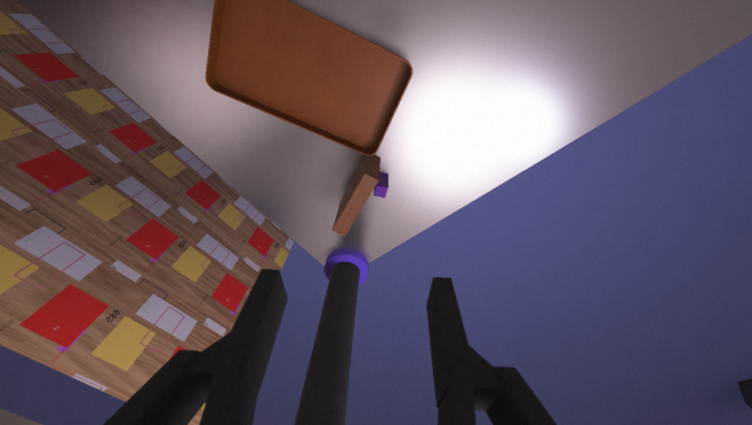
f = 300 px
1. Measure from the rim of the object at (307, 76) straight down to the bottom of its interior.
2.4 centimeters.
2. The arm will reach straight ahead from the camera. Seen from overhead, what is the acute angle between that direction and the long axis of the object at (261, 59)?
70°.
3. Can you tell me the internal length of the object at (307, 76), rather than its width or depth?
25.7 centimeters.
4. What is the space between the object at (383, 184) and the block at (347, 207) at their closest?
0.7 centimeters.
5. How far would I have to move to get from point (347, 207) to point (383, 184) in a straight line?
7.0 centimeters.
